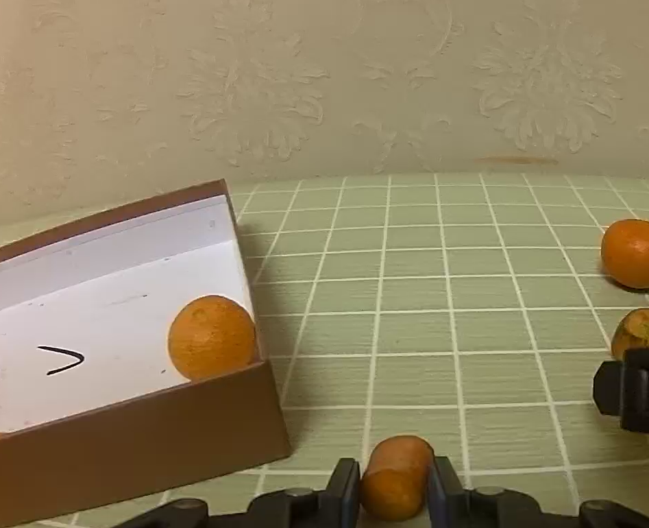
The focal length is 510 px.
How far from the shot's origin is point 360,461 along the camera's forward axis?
0.583 feet

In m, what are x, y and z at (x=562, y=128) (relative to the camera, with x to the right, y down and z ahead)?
(0.210, -0.131, 0.420)

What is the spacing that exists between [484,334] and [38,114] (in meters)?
0.497

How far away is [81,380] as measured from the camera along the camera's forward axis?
242mm

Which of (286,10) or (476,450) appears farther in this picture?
(286,10)

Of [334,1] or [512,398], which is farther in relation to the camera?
[334,1]

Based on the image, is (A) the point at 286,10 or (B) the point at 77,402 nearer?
(B) the point at 77,402

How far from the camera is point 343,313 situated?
26.6 centimetres

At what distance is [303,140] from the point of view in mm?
463

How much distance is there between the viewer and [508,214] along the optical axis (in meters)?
0.351

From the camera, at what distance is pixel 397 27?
403 millimetres

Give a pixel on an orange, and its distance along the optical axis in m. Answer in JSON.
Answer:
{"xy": [213, 337], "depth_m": 0.207}

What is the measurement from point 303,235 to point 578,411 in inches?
8.79

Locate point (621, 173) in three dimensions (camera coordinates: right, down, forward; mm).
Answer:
(279, -98, 427)

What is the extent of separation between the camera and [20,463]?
15.2cm

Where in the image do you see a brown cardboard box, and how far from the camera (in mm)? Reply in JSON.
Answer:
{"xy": [134, 439], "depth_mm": 161}

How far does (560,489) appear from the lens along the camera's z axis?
15.1 centimetres

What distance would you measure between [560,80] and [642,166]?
11.9 centimetres

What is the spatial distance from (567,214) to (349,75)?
0.717 feet
